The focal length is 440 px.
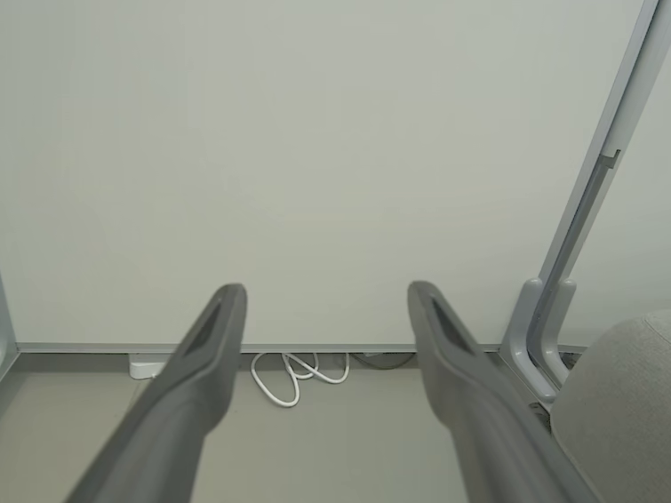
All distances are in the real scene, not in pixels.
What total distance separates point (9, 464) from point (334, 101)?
706 millimetres

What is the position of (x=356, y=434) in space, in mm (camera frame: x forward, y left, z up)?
(747, -38, -319)

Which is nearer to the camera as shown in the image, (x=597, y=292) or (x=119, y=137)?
(x=119, y=137)

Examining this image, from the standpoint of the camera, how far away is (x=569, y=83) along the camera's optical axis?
688 mm

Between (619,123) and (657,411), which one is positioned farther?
(619,123)

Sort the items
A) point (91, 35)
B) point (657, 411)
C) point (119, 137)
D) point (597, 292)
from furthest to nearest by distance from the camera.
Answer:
point (597, 292) > point (119, 137) > point (91, 35) > point (657, 411)

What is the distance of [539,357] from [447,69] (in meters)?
0.627

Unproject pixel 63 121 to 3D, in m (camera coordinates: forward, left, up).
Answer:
(0.591, 0.369, 0.177)

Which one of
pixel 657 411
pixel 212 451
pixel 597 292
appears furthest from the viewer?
pixel 597 292

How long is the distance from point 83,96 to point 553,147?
0.724m

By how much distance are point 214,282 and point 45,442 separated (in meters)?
0.350

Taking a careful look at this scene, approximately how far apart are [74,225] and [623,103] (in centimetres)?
90.8

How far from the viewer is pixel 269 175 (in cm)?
67.1

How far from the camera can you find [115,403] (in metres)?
0.732

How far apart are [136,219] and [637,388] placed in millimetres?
724

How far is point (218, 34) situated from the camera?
578 millimetres

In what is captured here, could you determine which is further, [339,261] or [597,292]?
[597,292]

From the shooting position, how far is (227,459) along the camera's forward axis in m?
0.667

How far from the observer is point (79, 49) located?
0.558m

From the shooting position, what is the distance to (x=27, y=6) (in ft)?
1.731

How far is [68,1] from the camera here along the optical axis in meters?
0.534

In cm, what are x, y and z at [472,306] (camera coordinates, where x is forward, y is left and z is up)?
(85.5, -27.3, -10.9)

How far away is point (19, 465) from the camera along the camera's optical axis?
0.605 m
